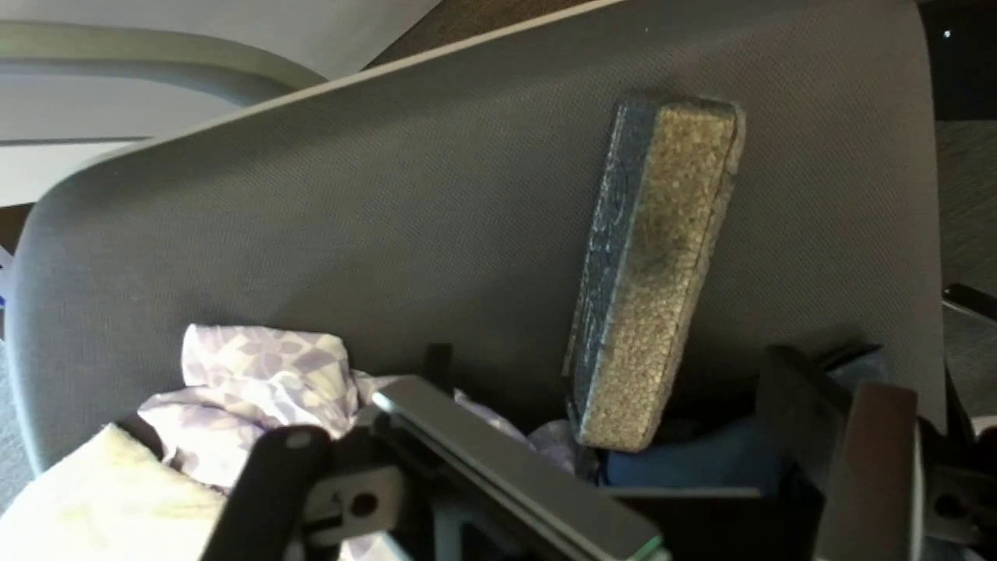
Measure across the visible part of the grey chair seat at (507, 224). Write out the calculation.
Actual size ≈ 38.7 cm
Opposite edges: (19, 250), (936, 202)
Apparent size = √((936 - 19)² + (250 - 202)²) = 918 px
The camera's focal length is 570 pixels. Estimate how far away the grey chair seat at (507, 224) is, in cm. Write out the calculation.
Distance = focal length · actual size / apparent size = 570 · 38.7 / 918 = 24.0 cm
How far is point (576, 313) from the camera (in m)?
0.241
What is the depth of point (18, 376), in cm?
26.9
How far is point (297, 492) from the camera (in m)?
0.089
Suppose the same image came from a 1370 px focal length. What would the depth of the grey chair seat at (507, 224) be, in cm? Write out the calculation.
Distance = focal length · actual size / apparent size = 1370 · 38.7 / 918 = 57.8 cm
